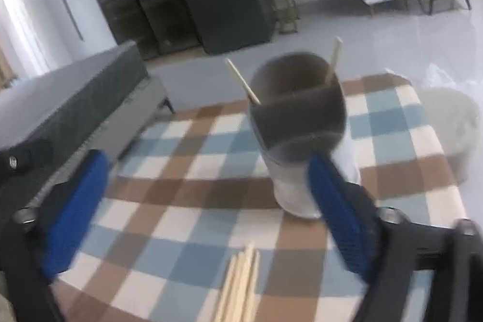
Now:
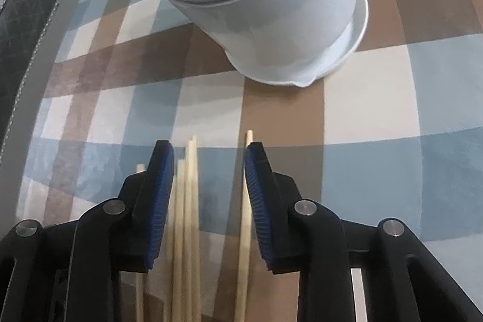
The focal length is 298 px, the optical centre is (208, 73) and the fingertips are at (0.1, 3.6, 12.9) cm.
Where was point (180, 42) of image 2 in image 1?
[240, 187]
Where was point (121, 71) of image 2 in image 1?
[189, 198]
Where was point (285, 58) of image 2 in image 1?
[313, 202]
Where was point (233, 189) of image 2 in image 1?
[269, 273]
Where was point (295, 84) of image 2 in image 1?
[314, 218]
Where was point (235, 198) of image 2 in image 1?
[272, 276]
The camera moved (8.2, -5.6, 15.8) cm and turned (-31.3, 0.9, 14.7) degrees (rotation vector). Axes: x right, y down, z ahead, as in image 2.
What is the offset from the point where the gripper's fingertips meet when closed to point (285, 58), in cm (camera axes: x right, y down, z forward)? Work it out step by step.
In image 1: (313, 202)
Lens distortion: too large to triangulate
Depth by eye ≈ 17.4 cm
Right of the camera = (x - centre x) · depth / focal length = (285 - 208) · 17.4 / 298 = 4.5 cm
Down from the camera = (y - centre y) · depth / focal length = (58 - 73) · 17.4 / 298 = -0.9 cm
From the fingertips = (right, down, depth) - fingertips = (4.5, -0.9, 17.4) - (0.1, 3.6, 12.9) = (4.4, -4.5, 4.5) cm
Between the fingers? no
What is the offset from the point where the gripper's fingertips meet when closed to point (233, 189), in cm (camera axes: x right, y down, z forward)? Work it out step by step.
In image 1: (269, 273)
Lens distortion: too large to triangulate
Depth by eye ≈ 19.7 cm
Right of the camera ≈ 1.7 cm
Down from the camera ≈ 8.1 cm
From the fingertips = (right, down, depth) - fingertips = (1.7, 8.1, 19.7) - (0.1, 3.6, 12.9) = (1.6, 4.5, 6.8) cm
Between the fingers? no
